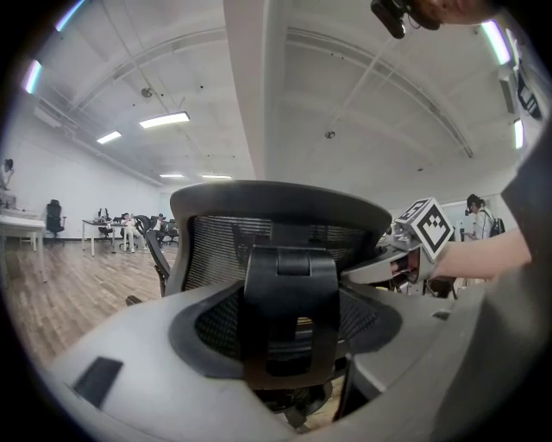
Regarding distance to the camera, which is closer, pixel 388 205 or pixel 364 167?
pixel 364 167

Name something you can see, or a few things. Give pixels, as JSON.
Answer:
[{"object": "black bracket", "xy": [289, 320]}]

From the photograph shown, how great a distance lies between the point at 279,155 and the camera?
12.245ft

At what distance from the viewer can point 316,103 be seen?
1.880 metres

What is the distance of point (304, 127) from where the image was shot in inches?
100.38

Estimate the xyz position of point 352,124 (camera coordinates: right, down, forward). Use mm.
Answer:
(1540, -2033, 2235)

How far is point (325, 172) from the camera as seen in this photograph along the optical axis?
4.530 metres

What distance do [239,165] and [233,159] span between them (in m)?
0.439

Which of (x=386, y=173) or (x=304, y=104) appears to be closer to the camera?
(x=304, y=104)

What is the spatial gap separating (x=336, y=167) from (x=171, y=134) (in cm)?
532.1

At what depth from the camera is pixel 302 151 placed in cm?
344.8

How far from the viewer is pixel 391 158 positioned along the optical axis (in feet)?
9.686

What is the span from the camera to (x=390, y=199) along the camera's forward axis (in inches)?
223.93

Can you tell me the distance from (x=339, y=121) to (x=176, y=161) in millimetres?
5876

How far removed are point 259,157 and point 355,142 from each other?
2592 mm

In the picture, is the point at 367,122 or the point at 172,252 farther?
the point at 172,252

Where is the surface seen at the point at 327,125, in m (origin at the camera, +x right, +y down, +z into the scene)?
(1.018, -2.048, 2.408)

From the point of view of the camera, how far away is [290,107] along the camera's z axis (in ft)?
6.684
